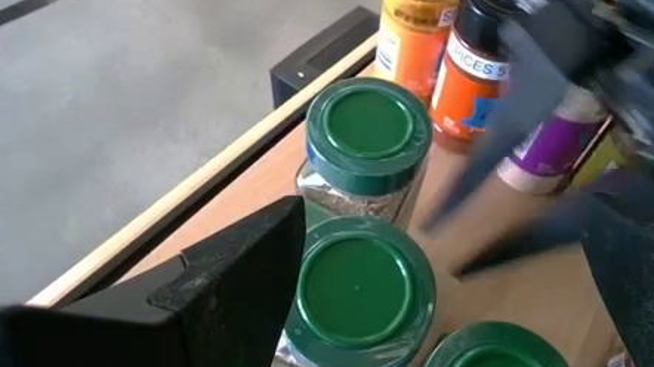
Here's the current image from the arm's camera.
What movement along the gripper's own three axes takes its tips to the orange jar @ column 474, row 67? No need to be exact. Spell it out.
Right: three centimetres, up: zero centimetres and forward: fourteen centimetres
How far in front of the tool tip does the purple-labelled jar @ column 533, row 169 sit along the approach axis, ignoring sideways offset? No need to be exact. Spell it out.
Fifteen centimetres
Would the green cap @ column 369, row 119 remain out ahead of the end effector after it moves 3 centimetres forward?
Yes
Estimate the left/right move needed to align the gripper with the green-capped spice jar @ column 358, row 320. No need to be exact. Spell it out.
Left: two centimetres
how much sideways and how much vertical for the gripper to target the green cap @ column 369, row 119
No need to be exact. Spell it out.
Left: two centimetres and up: zero centimetres
